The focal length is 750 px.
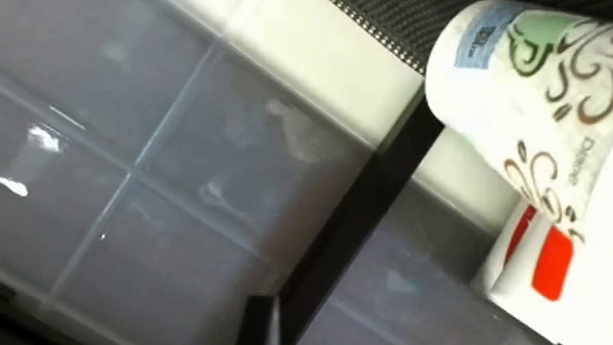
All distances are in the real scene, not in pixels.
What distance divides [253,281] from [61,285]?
129 millimetres

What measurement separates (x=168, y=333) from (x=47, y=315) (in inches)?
3.18

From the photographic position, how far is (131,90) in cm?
49.4

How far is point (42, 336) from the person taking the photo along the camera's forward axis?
47.3 centimetres

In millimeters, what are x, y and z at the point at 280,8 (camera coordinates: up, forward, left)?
(104, 496, 16)

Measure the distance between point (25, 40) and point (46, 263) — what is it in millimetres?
143

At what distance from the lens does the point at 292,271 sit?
0.535m

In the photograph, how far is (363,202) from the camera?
518 millimetres

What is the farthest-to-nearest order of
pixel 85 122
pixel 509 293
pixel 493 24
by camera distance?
pixel 85 122 → pixel 509 293 → pixel 493 24

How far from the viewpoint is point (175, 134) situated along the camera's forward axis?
0.504 m

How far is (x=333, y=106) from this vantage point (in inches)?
20.29

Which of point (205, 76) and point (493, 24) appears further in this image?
point (205, 76)

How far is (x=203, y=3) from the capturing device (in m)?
0.490

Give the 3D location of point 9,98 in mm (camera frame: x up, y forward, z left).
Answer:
(45, 484, 185)

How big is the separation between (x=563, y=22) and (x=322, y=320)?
30.8cm

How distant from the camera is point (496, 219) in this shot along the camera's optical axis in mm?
541

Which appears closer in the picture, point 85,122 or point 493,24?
point 493,24

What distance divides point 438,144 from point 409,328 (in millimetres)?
138

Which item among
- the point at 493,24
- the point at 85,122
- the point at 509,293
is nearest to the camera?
the point at 493,24

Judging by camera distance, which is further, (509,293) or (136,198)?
(136,198)

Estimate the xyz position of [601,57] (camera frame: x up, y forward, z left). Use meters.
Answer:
(0.040, 0.262, -0.103)

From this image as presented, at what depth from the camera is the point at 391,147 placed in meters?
0.514

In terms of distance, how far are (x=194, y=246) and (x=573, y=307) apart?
25.7cm
